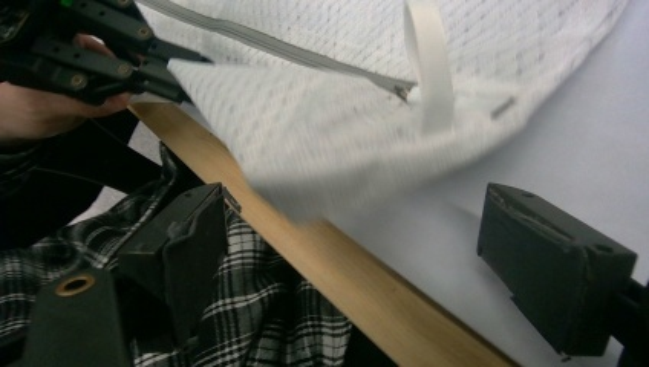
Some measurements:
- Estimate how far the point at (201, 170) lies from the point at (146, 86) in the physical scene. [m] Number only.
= 0.067
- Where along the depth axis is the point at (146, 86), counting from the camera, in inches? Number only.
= 7.0
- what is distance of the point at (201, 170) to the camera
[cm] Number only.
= 22.8
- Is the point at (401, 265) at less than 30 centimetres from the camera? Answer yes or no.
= Yes
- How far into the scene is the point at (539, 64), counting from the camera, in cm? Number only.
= 12.7
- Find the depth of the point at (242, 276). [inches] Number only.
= 9.2
